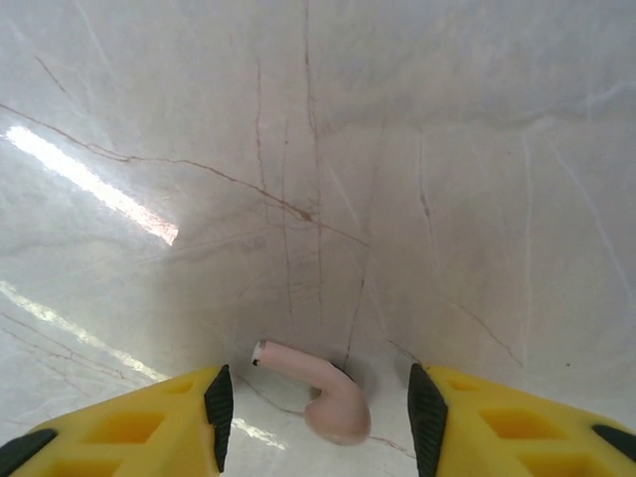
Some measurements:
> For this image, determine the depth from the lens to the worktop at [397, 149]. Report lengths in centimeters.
7.2
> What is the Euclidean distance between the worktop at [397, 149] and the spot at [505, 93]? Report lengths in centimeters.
2.1
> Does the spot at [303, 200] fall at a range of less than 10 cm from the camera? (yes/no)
yes
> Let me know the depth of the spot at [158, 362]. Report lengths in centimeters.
9.4
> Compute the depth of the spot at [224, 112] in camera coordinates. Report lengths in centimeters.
7.1
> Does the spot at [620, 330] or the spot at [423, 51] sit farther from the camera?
spot at [620, 330]
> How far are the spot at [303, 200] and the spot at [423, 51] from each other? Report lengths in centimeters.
3.4
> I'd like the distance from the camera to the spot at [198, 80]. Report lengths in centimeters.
6.9
